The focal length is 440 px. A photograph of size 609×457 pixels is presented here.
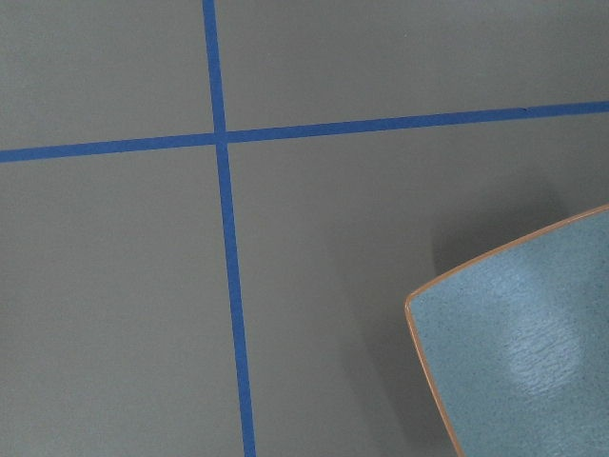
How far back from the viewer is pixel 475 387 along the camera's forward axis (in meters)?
0.34

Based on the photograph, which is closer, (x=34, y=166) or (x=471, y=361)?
(x=471, y=361)

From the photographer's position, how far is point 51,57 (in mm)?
377

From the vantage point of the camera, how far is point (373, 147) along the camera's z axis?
38.8 cm

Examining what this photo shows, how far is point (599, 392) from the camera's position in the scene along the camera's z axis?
1.113 feet

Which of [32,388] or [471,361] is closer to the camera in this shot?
[471,361]

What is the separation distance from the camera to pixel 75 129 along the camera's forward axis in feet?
1.24

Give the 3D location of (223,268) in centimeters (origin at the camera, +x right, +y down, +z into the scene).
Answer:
(-7.1, 3.4, 38.6)

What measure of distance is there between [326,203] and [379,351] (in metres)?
0.14

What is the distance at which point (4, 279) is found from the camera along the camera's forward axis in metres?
0.38

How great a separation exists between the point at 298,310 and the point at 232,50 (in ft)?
0.77

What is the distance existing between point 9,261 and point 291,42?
0.31m

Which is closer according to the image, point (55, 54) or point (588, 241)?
point (588, 241)

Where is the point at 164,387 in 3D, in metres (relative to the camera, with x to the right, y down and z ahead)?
(-0.122, 0.137, 0.385)

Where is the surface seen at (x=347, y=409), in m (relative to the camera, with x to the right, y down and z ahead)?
(0.038, 0.159, 0.391)

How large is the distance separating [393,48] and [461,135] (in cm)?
9.8

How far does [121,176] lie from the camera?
38.0 centimetres

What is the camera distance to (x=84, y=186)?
0.38 m

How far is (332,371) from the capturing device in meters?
0.39

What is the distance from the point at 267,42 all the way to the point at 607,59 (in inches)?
12.01

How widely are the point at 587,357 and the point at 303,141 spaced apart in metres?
0.29
